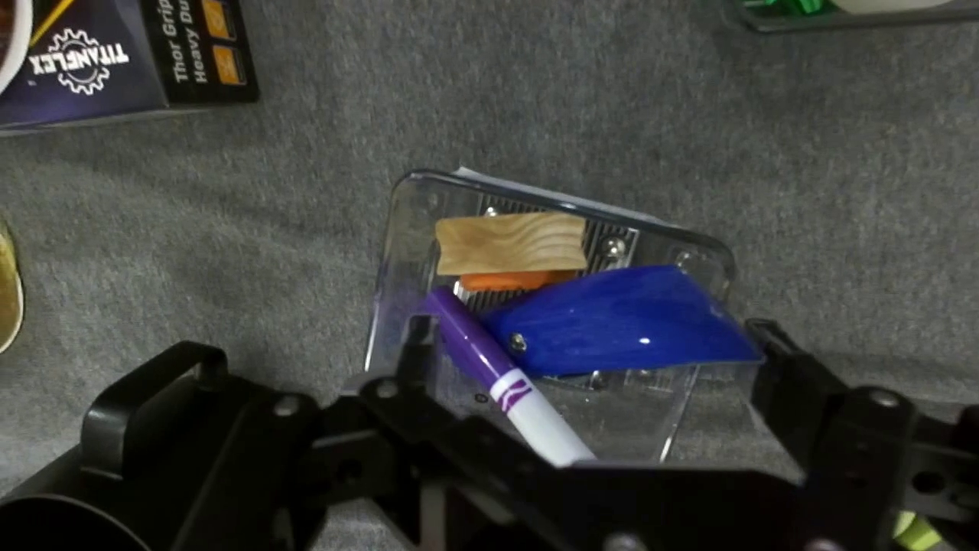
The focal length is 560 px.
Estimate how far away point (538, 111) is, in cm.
22.7
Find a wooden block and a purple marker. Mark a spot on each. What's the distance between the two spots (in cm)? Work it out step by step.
Wooden block: pixel (511, 242), depth ≈ 19.2 cm
Purple marker: pixel (477, 354), depth ≈ 20.2 cm
Gap across the image ≈ 4.1 cm
Depth gap = 20.2 - 19.2 = 1.0 cm
Straight-line distance = √(gap across the image² + depth gap²) = √(4.1² + 1.0²) = 4.2 cm
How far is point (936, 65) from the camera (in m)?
0.200
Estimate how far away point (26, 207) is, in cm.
27.7
